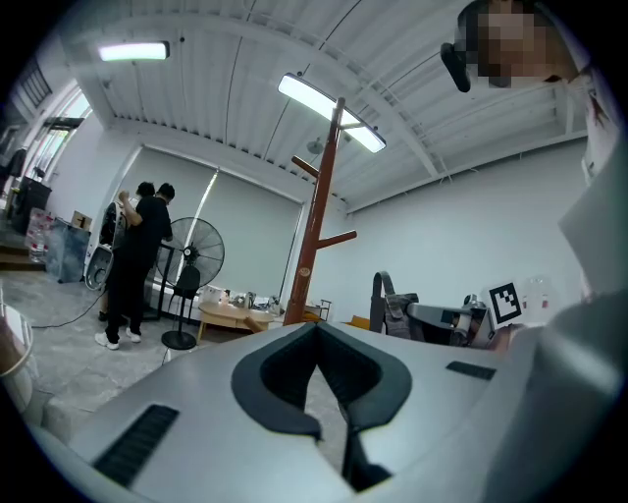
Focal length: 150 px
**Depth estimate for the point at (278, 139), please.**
186 cm

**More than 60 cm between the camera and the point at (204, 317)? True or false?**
True

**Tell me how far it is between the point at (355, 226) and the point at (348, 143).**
167 cm

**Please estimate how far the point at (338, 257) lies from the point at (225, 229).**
224 cm

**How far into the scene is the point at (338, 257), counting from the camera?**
313 cm

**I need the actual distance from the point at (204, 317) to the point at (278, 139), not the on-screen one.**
259 cm

